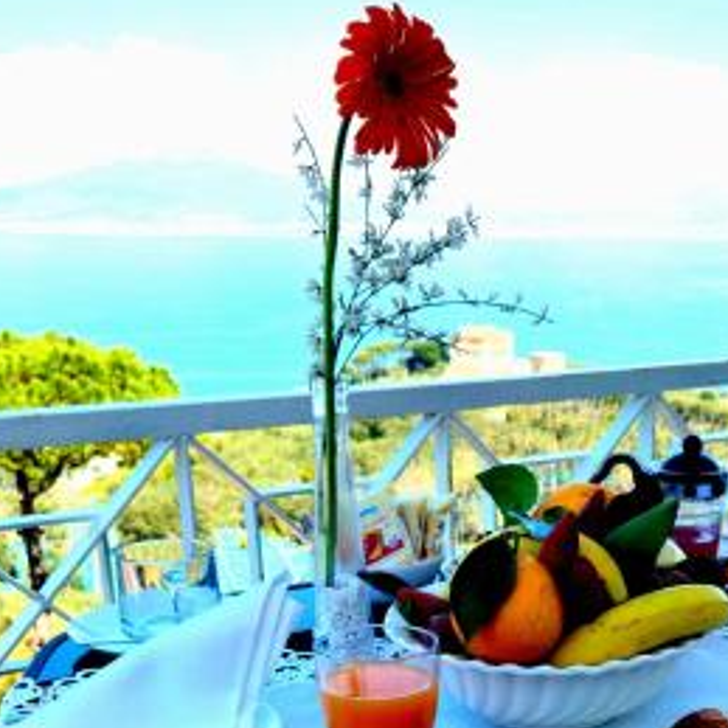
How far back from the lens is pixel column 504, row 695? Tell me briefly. Maybe 0.988 m.
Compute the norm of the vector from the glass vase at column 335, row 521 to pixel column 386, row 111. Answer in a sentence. It's about 0.307 m.
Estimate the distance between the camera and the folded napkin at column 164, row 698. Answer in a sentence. I'd say 0.992 m.
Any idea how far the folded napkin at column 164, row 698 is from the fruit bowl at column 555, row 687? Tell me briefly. About 0.272 m.
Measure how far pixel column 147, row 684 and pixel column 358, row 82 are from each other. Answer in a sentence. That's roughly 0.436 m.
